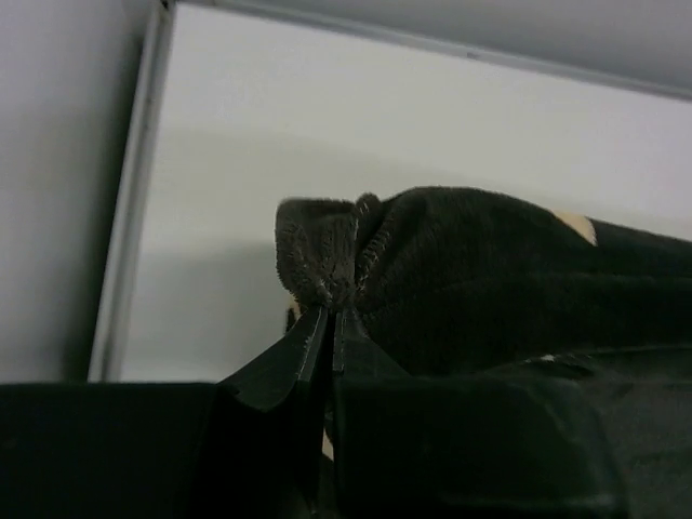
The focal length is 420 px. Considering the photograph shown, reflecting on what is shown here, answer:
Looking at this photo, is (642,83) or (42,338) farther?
(642,83)

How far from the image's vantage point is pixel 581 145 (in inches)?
20.98

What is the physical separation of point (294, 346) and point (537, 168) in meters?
0.50

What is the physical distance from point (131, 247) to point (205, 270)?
0.08 m

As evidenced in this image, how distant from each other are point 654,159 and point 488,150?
235mm

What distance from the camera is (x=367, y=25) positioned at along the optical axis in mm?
526

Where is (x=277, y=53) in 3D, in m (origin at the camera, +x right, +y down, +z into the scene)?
(-0.084, -0.248, 0.491)

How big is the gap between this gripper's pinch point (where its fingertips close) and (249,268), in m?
0.30

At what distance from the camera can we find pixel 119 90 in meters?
0.45

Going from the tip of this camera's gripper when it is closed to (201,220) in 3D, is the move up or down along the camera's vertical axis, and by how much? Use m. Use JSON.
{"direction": "up", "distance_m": 0.063}

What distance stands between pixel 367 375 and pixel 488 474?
0.05 metres

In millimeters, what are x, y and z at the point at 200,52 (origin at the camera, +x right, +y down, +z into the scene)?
(-168, -242, 476)

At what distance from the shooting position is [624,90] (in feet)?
1.84

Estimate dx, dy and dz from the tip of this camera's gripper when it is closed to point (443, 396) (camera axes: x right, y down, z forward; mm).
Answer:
(13, -6, -116)

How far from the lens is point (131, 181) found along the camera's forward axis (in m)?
0.43

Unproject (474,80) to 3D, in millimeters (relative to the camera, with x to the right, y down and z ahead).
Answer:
(157, -232, 527)

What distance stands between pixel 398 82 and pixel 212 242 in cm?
29.1

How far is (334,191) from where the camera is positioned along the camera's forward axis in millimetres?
467

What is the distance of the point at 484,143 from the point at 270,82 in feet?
0.86

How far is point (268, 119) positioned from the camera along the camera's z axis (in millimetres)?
472

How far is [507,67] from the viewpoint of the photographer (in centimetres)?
54.0

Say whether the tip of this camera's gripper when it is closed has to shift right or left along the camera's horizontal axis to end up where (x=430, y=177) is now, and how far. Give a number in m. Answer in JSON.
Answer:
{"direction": "right", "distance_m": 0.101}

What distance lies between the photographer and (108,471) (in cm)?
3.0

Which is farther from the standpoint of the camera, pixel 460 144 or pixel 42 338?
pixel 460 144
